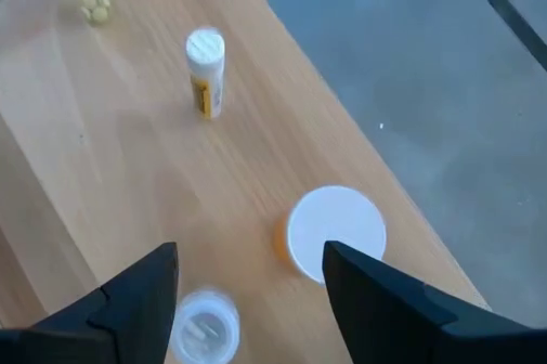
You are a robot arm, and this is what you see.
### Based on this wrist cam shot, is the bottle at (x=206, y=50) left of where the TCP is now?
yes

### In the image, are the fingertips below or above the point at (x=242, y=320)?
The fingertips appear above the point at (x=242, y=320) in the image.

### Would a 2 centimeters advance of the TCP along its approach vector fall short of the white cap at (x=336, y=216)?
yes

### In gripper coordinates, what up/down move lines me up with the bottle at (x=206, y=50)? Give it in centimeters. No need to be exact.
The gripper should go 6 centimeters up.

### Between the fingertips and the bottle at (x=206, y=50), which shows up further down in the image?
The fingertips are further down in the image.

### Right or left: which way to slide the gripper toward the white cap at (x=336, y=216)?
Right for the white cap at (x=336, y=216).

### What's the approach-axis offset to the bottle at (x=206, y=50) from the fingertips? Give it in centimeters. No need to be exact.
8 centimeters more.

